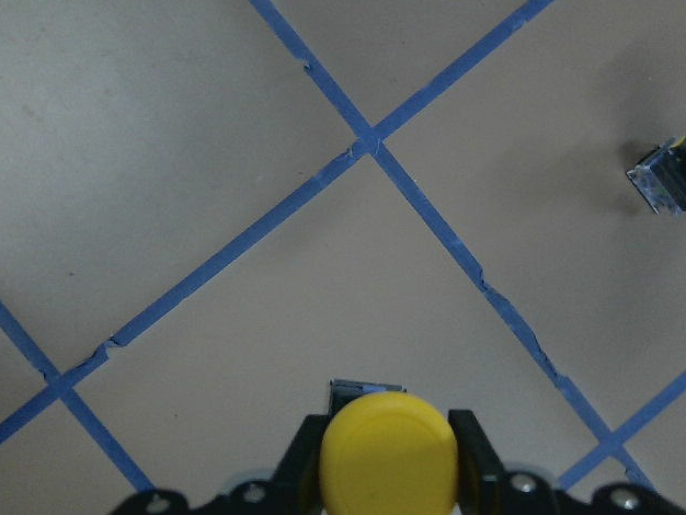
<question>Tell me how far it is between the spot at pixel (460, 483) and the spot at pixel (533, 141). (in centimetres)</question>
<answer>Close to 22.9 cm.</answer>
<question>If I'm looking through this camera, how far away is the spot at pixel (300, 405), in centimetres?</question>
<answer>It's about 31.3 cm away.</answer>
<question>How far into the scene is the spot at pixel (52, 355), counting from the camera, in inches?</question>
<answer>12.2 in, roughly.</answer>
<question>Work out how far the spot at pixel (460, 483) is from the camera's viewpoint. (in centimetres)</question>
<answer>That's 14.1 cm.</answer>
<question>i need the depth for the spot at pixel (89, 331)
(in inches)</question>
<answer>It's roughly 12.2 in from the lens.</answer>
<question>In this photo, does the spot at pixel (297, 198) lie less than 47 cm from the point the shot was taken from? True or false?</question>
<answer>true</answer>
